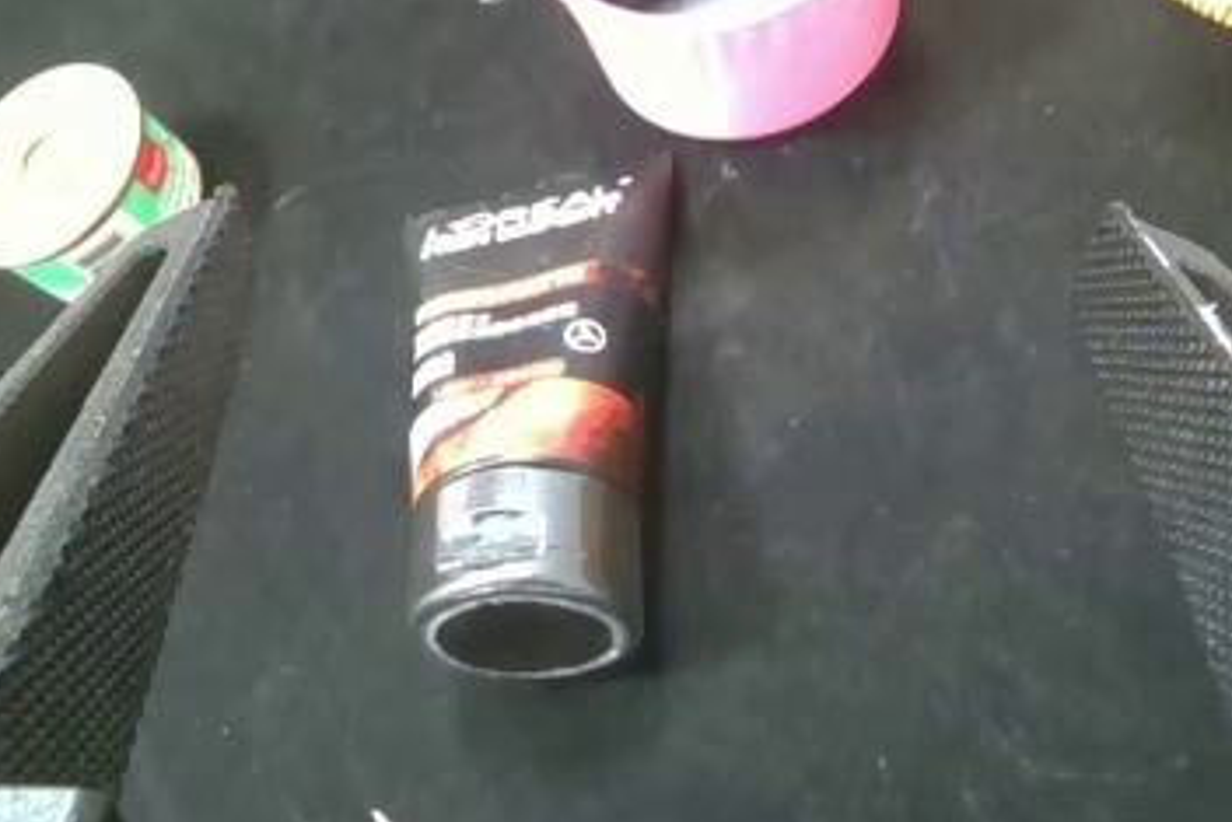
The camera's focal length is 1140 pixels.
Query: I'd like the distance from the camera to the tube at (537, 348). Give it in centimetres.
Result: It's about 25.4 centimetres away.
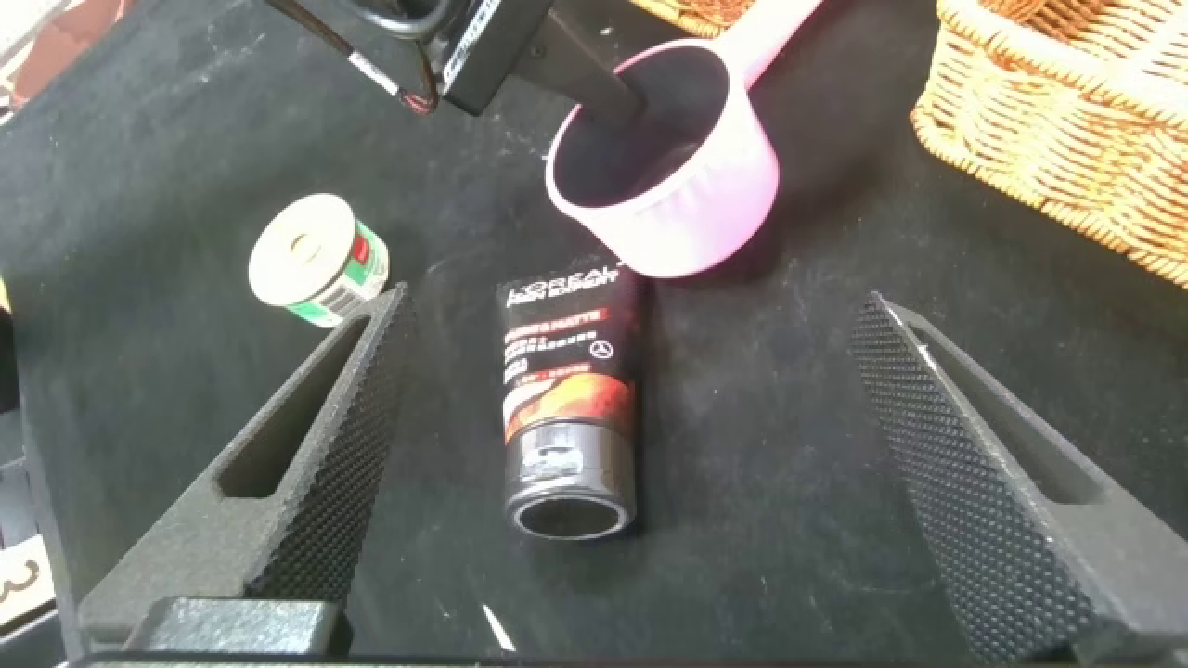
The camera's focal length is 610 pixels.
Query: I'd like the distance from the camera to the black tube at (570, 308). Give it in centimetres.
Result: It's about 26.2 centimetres away.
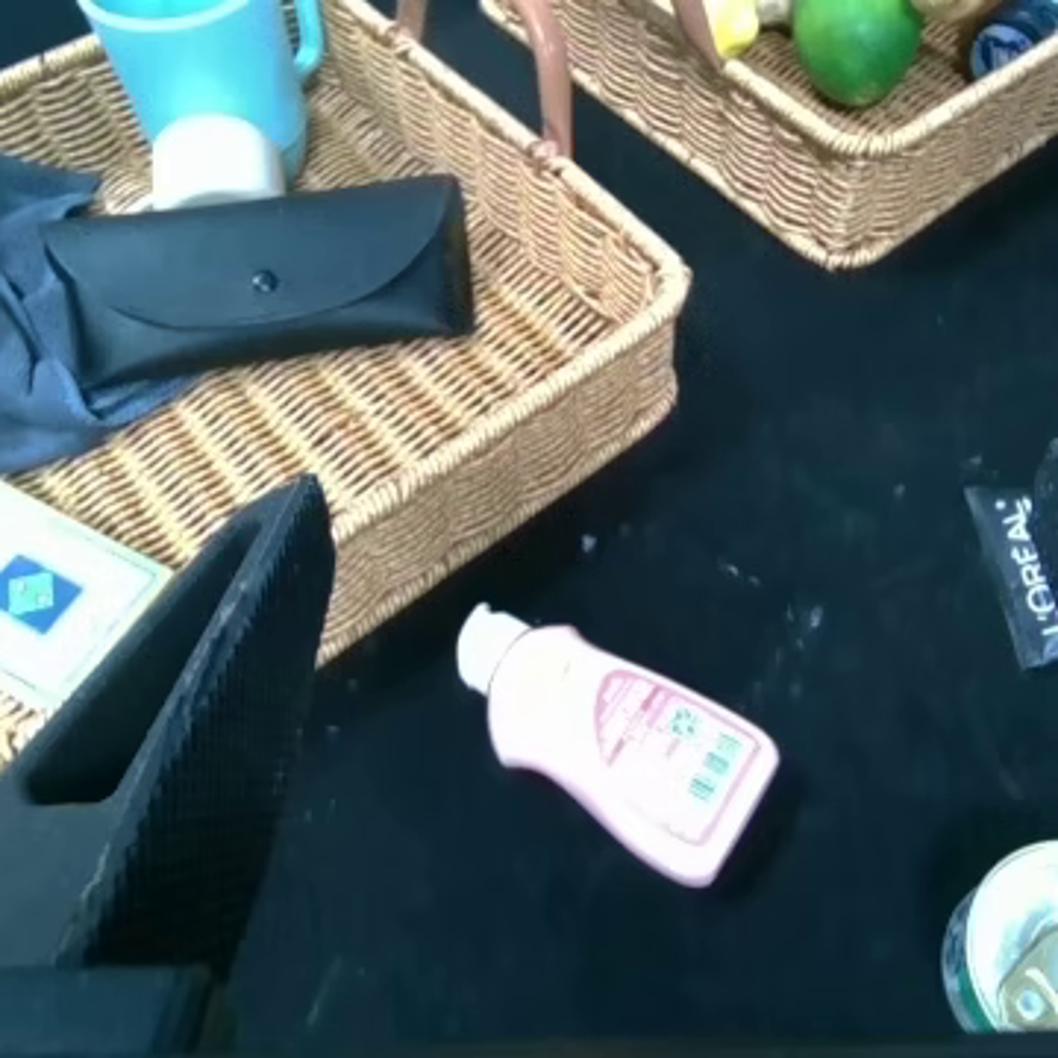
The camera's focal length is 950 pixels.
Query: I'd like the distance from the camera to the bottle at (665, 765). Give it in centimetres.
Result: It's about 29.6 centimetres away.
